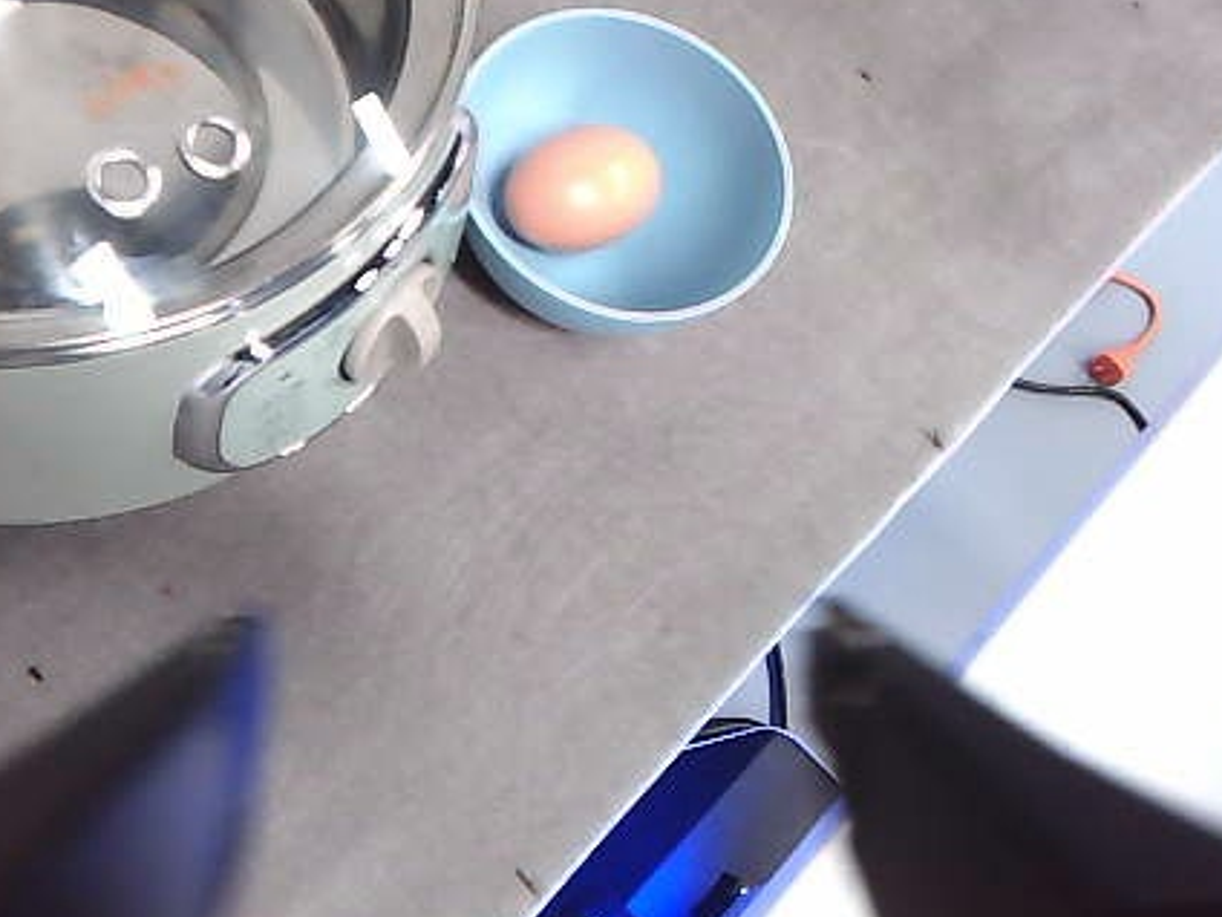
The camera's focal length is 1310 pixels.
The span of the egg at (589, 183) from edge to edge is 2.2 in.
